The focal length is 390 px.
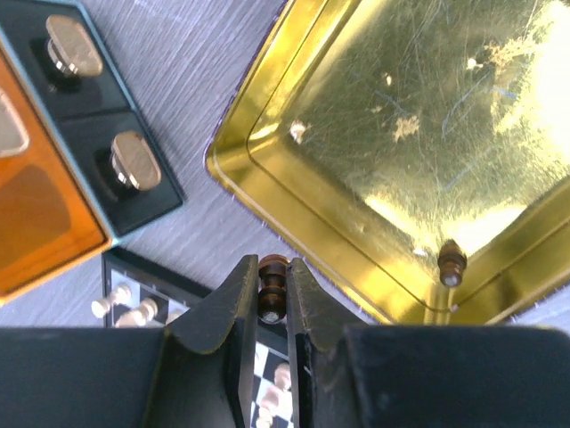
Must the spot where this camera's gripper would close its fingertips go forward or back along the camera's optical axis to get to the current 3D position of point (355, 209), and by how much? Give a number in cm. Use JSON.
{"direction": "forward", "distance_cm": 9.4}

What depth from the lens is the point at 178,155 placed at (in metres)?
0.287

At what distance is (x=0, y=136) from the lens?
185 millimetres

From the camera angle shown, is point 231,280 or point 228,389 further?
point 231,280

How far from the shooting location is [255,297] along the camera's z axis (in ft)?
0.395

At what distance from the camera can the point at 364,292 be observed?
9.34 inches

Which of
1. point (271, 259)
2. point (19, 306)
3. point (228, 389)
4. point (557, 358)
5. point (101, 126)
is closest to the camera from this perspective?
point (557, 358)

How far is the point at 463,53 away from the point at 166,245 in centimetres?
25.4

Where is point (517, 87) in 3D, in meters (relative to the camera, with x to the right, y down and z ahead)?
(0.112, -0.061, 0.188)

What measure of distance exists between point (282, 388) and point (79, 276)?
0.792 ft

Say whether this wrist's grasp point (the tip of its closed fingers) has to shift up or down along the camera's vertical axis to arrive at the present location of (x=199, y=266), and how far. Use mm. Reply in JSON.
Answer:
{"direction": "down", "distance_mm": 23}

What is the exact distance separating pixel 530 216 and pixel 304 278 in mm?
154

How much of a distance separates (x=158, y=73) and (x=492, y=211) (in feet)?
0.762

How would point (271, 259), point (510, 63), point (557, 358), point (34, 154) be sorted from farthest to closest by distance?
1. point (34, 154)
2. point (510, 63)
3. point (271, 259)
4. point (557, 358)

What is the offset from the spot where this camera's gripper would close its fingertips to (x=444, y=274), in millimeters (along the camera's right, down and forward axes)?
(91, 12, 56)

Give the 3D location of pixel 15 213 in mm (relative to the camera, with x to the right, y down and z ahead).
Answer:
(-137, 0, 191)

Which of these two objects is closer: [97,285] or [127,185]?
[127,185]

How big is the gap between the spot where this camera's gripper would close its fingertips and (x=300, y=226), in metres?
0.092

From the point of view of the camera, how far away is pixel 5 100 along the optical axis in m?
0.193

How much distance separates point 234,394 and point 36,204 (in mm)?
184

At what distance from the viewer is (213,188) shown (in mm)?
285

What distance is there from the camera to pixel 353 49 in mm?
212

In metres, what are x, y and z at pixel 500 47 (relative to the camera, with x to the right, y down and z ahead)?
(0.103, -0.079, 0.185)

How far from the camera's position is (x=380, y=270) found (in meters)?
0.250

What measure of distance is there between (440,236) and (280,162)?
0.108 metres

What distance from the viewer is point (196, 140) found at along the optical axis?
27.6 cm

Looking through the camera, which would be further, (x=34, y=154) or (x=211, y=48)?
(x=211, y=48)
